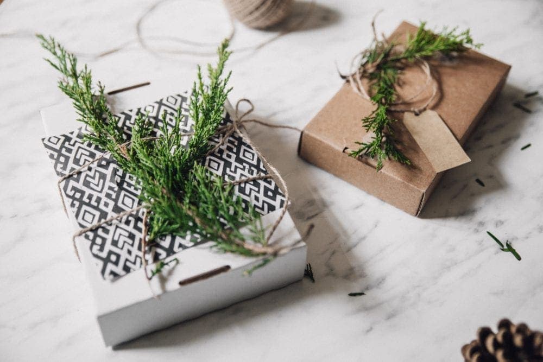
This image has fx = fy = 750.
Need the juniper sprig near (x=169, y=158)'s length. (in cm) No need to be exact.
It comes to about 25 centimetres.
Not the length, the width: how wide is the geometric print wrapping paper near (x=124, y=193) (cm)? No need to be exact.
12 centimetres wide.
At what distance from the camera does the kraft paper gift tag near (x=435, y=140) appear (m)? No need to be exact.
About 0.67 metres from the camera.
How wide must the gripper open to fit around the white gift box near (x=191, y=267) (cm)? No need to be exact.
It's about 17 centimetres across.
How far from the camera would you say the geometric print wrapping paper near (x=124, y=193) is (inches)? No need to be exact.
24 inches, roughly.
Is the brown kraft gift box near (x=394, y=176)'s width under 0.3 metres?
yep
